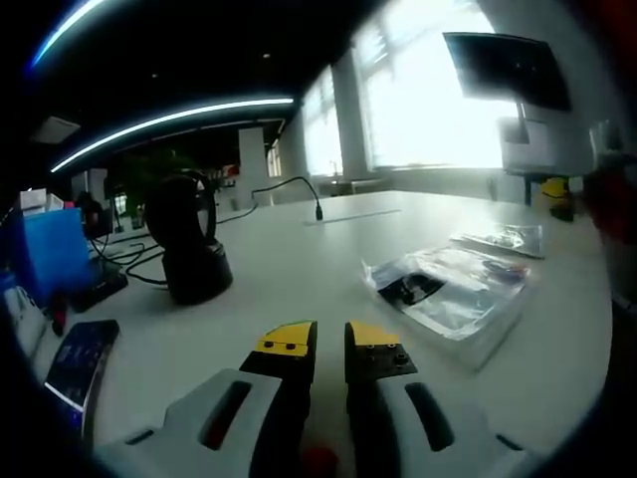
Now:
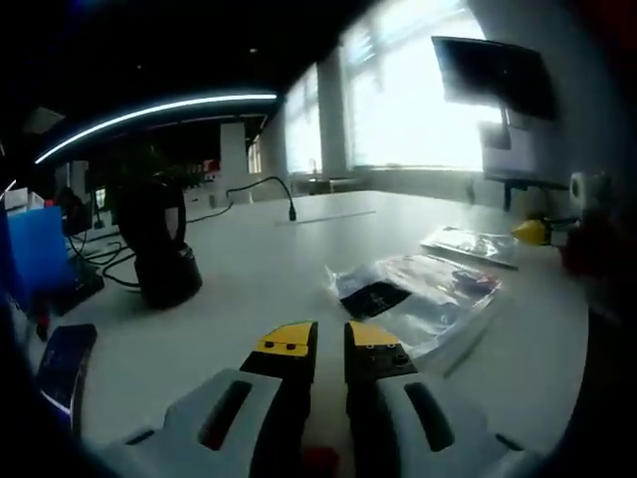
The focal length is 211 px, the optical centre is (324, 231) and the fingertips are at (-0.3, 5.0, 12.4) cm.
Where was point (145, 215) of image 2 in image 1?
[176, 210]
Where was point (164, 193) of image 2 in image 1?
[194, 189]
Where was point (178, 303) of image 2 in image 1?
[208, 299]
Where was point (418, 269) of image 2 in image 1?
[450, 260]
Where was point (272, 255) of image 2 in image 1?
[301, 252]
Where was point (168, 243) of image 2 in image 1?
[199, 238]
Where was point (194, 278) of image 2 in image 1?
[224, 274]
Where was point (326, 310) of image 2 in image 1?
[365, 302]
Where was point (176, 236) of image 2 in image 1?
[207, 232]
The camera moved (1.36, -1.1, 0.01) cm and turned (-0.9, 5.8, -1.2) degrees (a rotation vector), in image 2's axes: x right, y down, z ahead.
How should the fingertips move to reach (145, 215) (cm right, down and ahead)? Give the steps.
Match in image 1: (176, 210)
Lens distortion: too large to triangulate
Depth ≈ 15.2 cm
Right of the camera ≈ -17.6 cm
Down from the camera ≈ -1.5 cm
Offset = (right, down, depth) − fingertips = (-17.6, -1.5, 15.2) − (-0.3, 5.0, 12.4) = (-17.3, -6.5, 2.8) cm
Between the fingers? no
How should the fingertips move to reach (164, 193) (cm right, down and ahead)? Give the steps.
Match in image 1: (194, 189)
Lens distortion: too large to triangulate
Depth ≈ 17.1 cm
Right of the camera ≈ -16.6 cm
Down from the camera ≈ -3.9 cm
Offset = (right, down, depth) − fingertips = (-16.6, -3.9, 17.1) − (-0.3, 5.0, 12.4) = (-16.3, -8.9, 4.7) cm
Between the fingers? no
